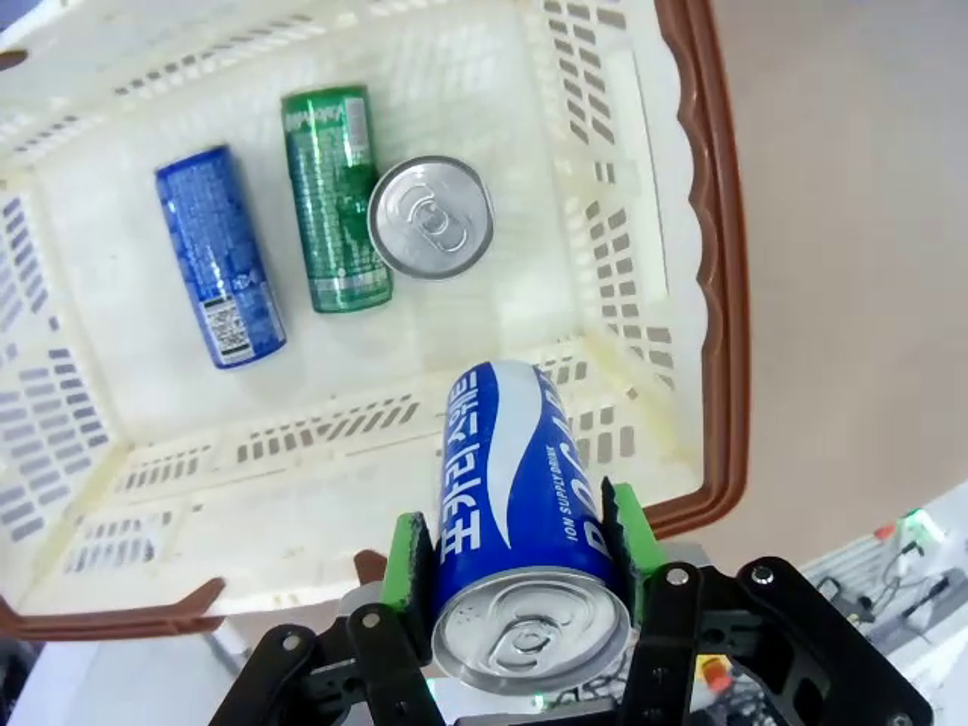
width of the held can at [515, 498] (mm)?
about 41 millimetres
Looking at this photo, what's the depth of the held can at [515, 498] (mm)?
about 132 millimetres
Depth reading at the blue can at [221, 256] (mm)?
about 280 millimetres
